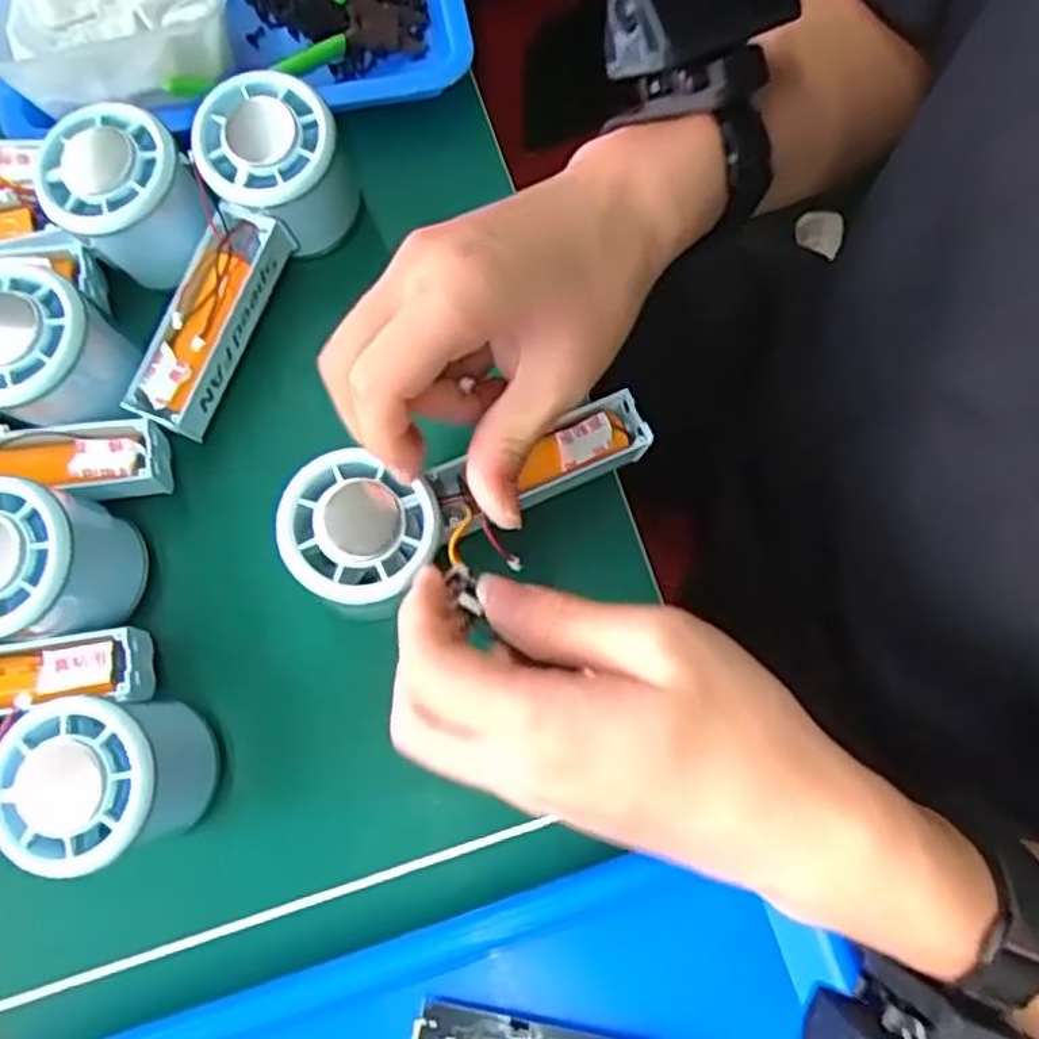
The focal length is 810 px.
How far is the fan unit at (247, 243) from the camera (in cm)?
35.0
